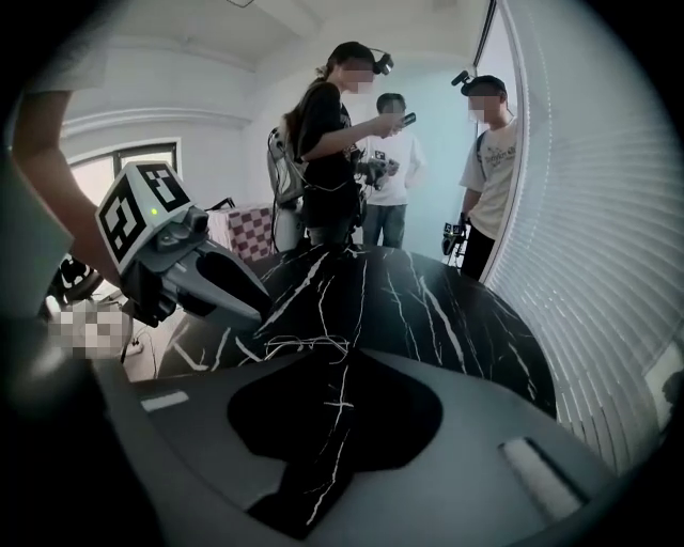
1. distance from camera to the point at 259,177 in inches?
81.5
2. distance from camera to the point at 301,256 in inches?
21.0
3. distance from camera to the point at 377,207 in inches?
44.0
4. distance from camera to the point at 442,205 in inches?
51.5
5. distance from camera to the point at 266,247 in inches?
57.6
6. distance from camera to the point at 402,152 in inches?
38.6
7. Tell me how far into the scene the point at 369,219 sits, measured from the camera. Answer in inches.
46.1
